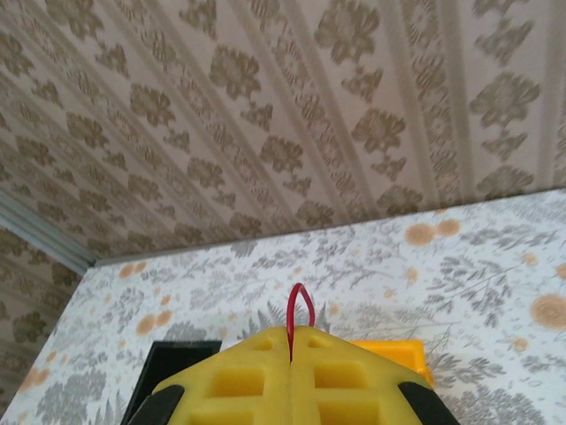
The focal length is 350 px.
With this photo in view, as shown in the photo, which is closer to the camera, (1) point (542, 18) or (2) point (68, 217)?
(1) point (542, 18)

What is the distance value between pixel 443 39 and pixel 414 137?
12.4cm

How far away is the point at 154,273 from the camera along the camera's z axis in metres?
0.715

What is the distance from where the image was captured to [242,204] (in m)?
0.611

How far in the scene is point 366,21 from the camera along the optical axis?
0.348 meters

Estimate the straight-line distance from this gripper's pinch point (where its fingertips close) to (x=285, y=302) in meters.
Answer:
0.451

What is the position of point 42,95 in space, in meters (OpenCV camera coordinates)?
(-0.357, -0.171, 0.499)

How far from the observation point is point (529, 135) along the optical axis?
41.2cm

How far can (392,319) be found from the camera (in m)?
0.445

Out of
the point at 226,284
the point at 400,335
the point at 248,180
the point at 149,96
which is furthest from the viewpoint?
the point at 226,284

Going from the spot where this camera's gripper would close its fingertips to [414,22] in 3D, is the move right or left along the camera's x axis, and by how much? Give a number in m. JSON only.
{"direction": "right", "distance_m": 0.127}

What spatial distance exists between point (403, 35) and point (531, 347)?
1.160 ft

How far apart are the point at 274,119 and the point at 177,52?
5.59 inches

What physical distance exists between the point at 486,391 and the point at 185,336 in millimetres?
435

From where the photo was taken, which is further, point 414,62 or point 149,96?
point 149,96

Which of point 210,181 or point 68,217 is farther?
point 68,217

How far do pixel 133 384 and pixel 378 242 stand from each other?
0.456m

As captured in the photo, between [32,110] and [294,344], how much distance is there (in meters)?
0.625

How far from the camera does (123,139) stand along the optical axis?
1.775 ft

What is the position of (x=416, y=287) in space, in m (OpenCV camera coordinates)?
(0.174, 0.100, 0.458)

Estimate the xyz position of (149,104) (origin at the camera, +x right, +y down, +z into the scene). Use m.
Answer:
(-0.189, -0.149, 0.479)

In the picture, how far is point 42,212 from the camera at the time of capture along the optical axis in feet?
2.493

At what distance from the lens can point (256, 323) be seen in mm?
530

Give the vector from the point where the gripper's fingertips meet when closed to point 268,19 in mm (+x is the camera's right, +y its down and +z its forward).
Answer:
(-19, -240, 270)

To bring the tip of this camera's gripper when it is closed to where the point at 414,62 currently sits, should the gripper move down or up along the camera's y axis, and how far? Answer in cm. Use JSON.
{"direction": "up", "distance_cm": 19.7}

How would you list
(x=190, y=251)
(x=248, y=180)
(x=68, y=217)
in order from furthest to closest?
(x=68, y=217) > (x=190, y=251) > (x=248, y=180)

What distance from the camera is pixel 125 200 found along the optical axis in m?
0.667
